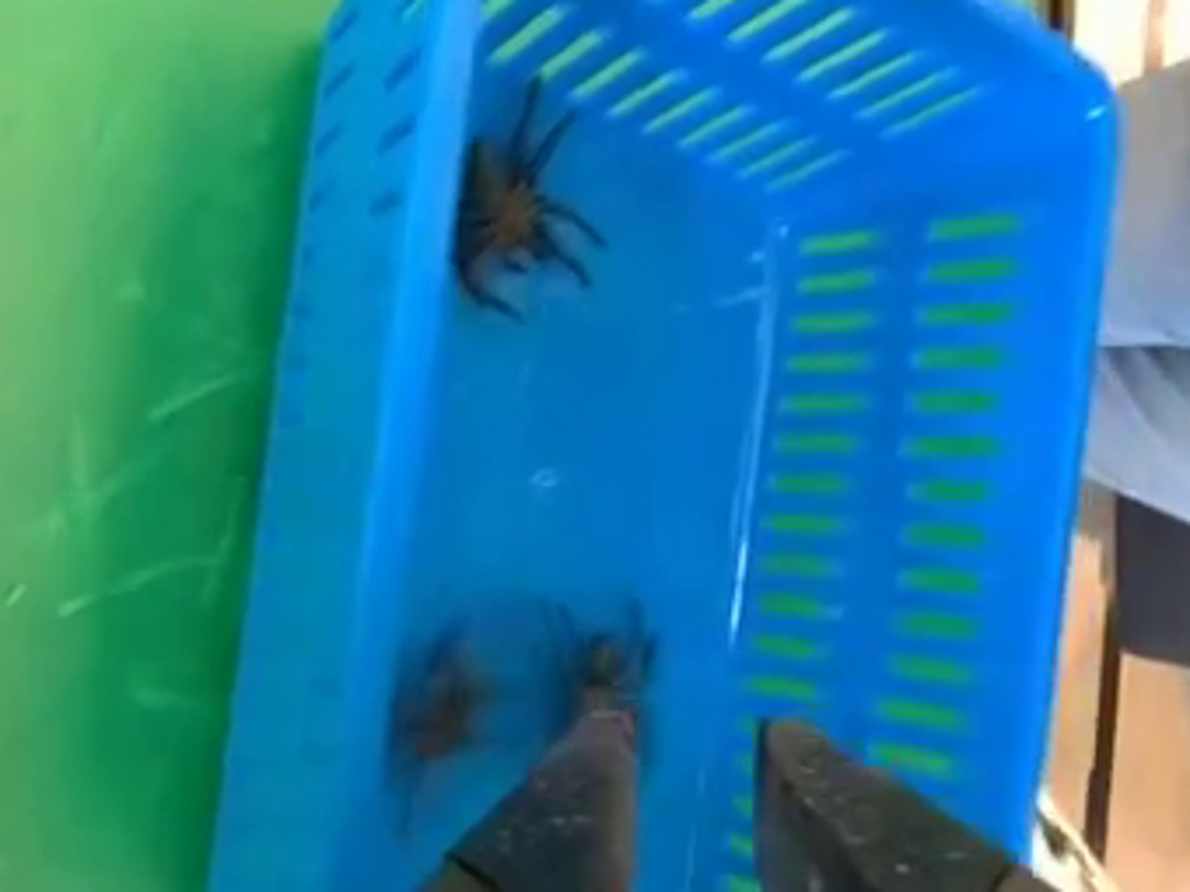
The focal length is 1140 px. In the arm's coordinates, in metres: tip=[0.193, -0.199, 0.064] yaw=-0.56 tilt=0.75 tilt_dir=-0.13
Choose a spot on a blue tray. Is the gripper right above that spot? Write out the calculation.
Blue tray: pixel (869, 344)
Spot straight below the gripper: (378, 683)
Offset right in the picture ≈ 0.072 m
Offset up in the picture ≈ 0.050 m
Picture right, in the arm's axes = (cos(yaw), sin(yaw)) = (cos(-0.56), sin(-0.56)) = (0.847, -0.531)
Picture up, in the arm's axes = (-sin(yaw), cos(yaw)) = (0.531, 0.847)
Move = offset right × picture right + offset up × picture up = 0.072 × (0.847, -0.531) + 0.050 × (0.531, 0.847) = (0.088, 0.004) m
Target = tip + move = (0.193, -0.199) + (0.088, 0.004) = (0.281, -0.195) m
Length of the move = √(0.088² + 0.004²) = 0.088 m
Lined up (within 0.02 m)? 0.088 ≥ 0.02, so no
